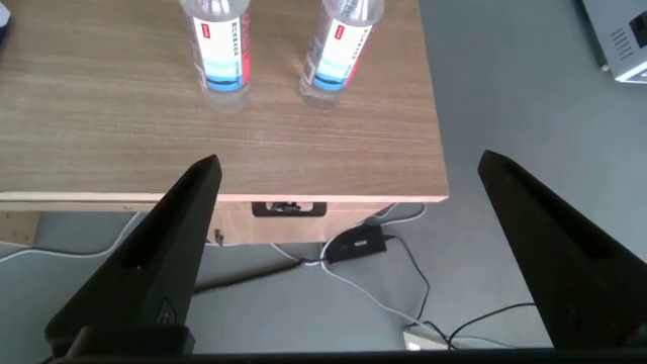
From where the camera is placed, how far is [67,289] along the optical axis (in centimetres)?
82.4

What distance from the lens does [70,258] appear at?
0.84 m

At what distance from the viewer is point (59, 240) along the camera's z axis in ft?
2.77

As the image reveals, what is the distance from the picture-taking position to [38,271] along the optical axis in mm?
818

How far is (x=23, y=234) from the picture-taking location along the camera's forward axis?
2.715 feet

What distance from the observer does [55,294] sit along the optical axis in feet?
2.67

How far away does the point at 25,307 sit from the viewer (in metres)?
0.80
